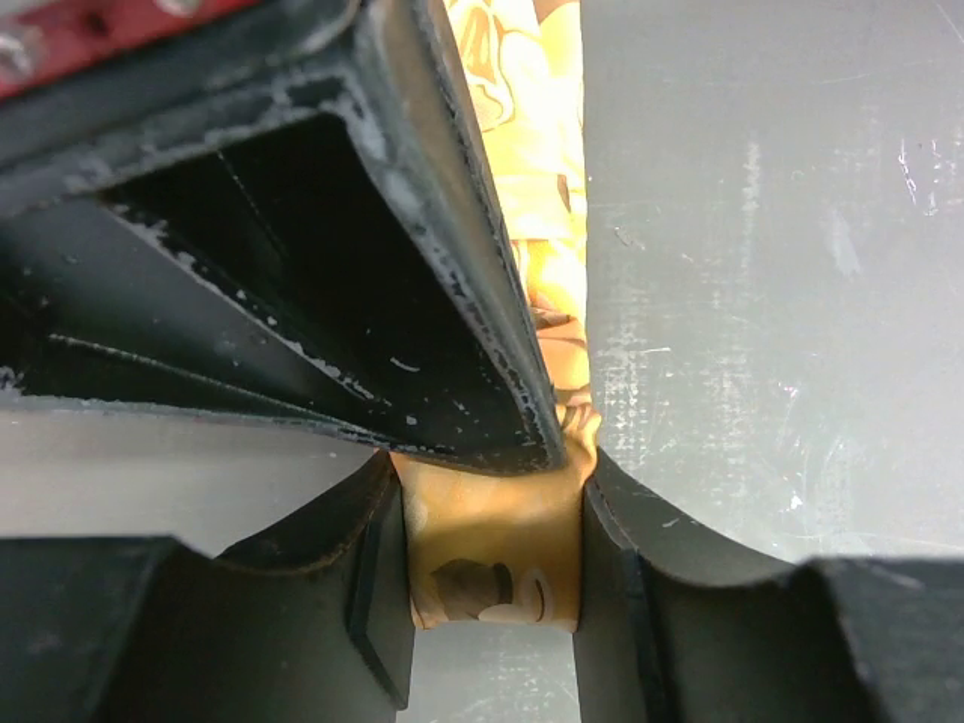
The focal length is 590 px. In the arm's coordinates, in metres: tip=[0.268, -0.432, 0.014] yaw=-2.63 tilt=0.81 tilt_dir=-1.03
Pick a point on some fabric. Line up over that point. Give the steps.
Fabric: pixel (493, 541)
Where the gripper would land: (493, 438)
Gap right in the image ≈ 0.002 m
Gap up in the image ≈ -0.011 m
Image right, in the arm's axes = (cos(yaw), sin(yaw)) = (cos(-2.63), sin(-2.63)) = (-0.872, -0.490)
Image up, in the arm's axes = (-sin(yaw), cos(yaw)) = (0.490, -0.872)
Move = gap right × image right + gap up × image up = 0.002 × (-0.872, -0.490) + (-0.011) × (0.490, -0.872) = (-0.007, 0.009) m
New position = tip + move = (0.268, -0.432) + (-0.007, 0.009) = (0.261, -0.423) m
Distance to move = √((-0.007)² + 0.009²) = 0.011 m
Lined up before the move (within 0.02 m)? 0.011 < 0.02, so yes
